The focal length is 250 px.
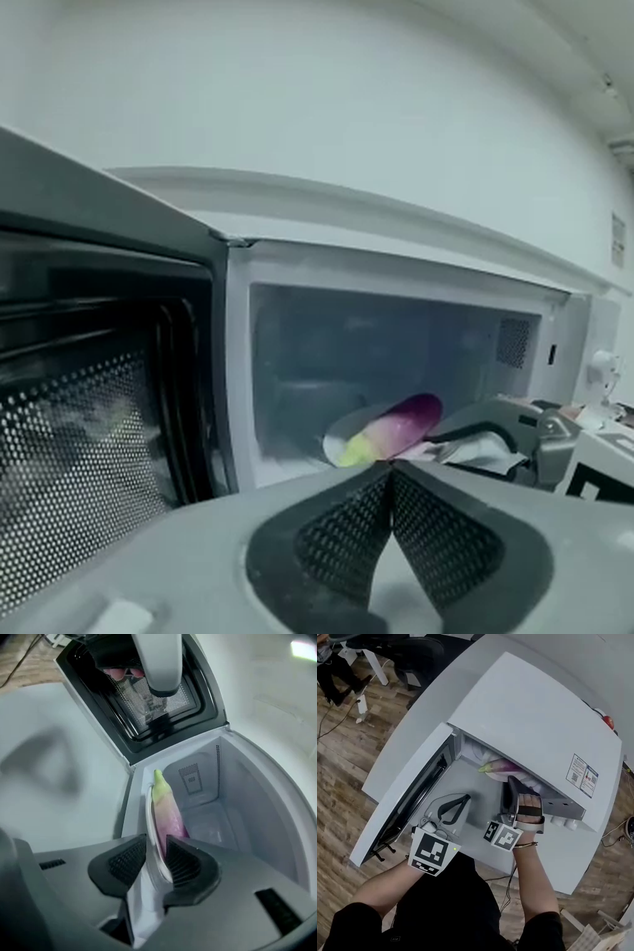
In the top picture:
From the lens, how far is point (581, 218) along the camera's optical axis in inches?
50.82

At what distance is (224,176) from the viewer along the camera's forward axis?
113.2cm

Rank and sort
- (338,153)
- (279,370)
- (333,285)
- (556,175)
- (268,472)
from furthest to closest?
(556,175) → (338,153) → (279,370) → (268,472) → (333,285)

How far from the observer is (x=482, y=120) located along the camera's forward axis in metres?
1.141

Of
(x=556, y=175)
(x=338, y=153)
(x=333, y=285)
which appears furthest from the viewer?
(x=556, y=175)

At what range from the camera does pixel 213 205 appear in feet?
3.944

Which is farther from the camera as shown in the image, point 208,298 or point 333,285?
point 333,285

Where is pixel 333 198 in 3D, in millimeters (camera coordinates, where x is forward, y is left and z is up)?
(1233, -62, 596)

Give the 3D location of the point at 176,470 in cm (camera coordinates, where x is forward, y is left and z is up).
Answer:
(13.5, 8.8, -8.7)

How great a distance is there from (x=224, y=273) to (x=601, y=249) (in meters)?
2.924

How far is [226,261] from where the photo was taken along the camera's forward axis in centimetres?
16.7

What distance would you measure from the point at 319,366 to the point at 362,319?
11.7 centimetres

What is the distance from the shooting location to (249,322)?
19.5cm

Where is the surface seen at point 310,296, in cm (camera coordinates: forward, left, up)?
(45.3, 1.2, 3.5)

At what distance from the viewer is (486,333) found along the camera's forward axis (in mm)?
290

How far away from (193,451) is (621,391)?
13.252 feet

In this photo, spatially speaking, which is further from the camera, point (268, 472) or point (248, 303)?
point (268, 472)

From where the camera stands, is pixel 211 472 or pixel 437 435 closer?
pixel 211 472

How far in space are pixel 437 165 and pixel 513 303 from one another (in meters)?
1.324

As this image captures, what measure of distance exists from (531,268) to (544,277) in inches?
7.37

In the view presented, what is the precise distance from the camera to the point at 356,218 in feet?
4.169

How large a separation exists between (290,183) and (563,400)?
1.270m

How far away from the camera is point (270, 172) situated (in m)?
1.098
